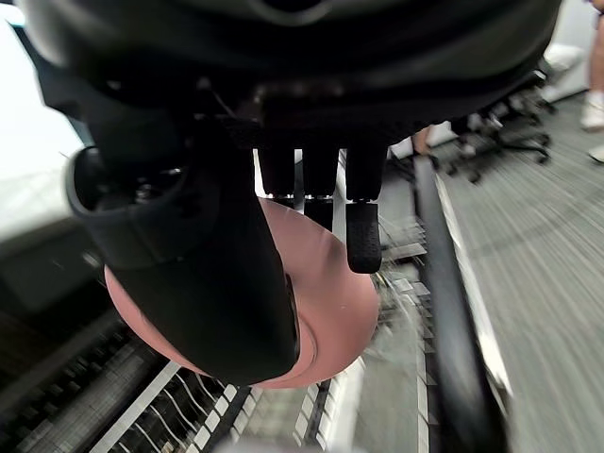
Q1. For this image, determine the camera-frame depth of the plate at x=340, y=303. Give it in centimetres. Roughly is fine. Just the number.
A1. 11

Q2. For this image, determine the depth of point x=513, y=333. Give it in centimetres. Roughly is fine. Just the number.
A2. 74

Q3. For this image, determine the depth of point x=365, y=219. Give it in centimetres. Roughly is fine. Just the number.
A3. 12

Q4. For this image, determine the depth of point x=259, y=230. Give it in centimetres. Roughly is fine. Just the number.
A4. 7

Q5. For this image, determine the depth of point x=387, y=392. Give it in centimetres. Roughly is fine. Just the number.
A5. 74

